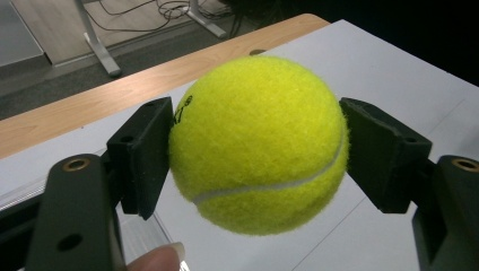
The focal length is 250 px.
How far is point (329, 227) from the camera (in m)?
0.264
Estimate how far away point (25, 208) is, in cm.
6.8
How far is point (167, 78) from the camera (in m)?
0.444
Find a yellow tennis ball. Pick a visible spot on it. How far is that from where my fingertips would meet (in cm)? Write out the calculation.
Where the fingertips would meet: pixel (250, 125), depth: about 10.8 cm
Yellow tennis ball: pixel (259, 145), depth: about 7.8 cm
Forward = object depth - fingertip depth = 7.8 - 10.8 = -3.0 cm
Right of the fingertips: about 0.2 cm
Down from the fingertips: about 0.8 cm
Distance = sqrt(forward^2 + right^2 + down^2) = sqrt((-3.0)^2 + 0.2^2 + 0.8^2) = 3.1 cm
